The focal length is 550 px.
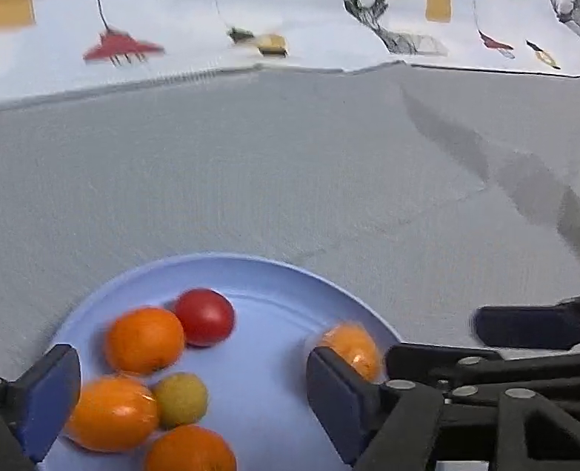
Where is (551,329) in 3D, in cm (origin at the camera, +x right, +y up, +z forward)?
(10.9, -3.8, 20.7)

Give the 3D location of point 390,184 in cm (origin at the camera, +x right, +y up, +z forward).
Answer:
(8.3, 4.2, 44.7)

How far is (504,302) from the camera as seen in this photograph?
1.278 feet

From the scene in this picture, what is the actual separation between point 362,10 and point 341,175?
0.369 metres

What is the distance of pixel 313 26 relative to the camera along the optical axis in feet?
2.016

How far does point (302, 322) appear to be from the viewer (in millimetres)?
313

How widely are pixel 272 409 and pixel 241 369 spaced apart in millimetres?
27

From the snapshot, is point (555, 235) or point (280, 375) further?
point (555, 235)

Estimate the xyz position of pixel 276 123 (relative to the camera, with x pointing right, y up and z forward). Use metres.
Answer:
(-0.010, 0.094, 0.457)

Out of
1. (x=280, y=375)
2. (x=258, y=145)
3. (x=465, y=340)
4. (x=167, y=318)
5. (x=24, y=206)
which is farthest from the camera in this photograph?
(x=258, y=145)

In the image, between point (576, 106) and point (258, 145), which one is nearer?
point (258, 145)

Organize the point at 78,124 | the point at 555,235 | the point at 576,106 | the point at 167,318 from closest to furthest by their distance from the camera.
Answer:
1. the point at 167,318
2. the point at 78,124
3. the point at 555,235
4. the point at 576,106

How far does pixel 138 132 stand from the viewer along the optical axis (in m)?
0.396

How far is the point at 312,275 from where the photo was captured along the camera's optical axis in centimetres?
31.3

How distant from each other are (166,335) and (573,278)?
1.189 ft

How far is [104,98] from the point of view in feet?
1.350

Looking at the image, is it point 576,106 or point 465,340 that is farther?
point 576,106

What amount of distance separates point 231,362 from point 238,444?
47 millimetres

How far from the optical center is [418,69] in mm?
640

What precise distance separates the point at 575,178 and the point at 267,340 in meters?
0.467

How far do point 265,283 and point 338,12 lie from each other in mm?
487

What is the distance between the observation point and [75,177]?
1.132 ft

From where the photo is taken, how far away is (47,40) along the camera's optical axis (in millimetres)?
446
